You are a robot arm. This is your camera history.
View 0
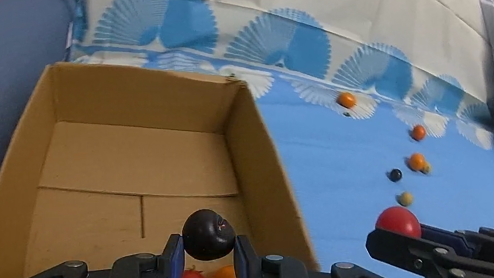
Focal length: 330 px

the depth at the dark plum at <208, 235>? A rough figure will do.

15 centimetres

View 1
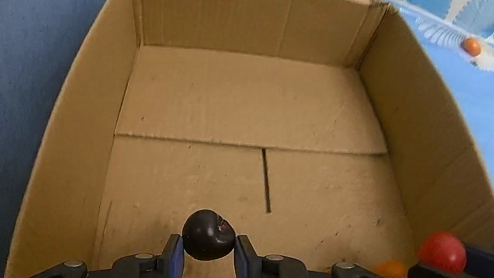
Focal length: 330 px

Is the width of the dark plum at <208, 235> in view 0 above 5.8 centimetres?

no

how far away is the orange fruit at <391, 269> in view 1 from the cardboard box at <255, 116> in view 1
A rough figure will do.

19 centimetres

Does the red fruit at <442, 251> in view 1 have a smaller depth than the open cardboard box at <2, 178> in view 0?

yes

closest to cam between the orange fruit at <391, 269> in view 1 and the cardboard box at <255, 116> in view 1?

the orange fruit

